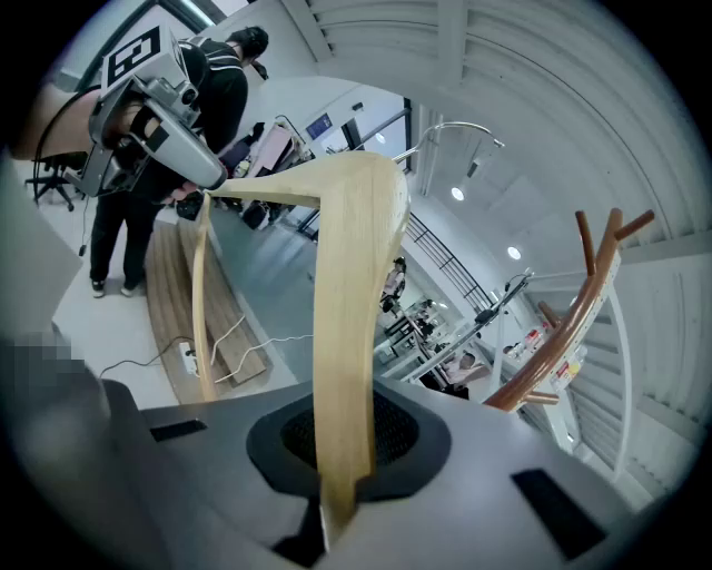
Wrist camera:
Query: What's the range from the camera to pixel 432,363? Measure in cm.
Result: 95.8 centimetres
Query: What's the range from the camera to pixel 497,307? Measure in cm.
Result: 87.8 centimetres
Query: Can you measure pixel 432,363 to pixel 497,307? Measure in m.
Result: 0.552 metres
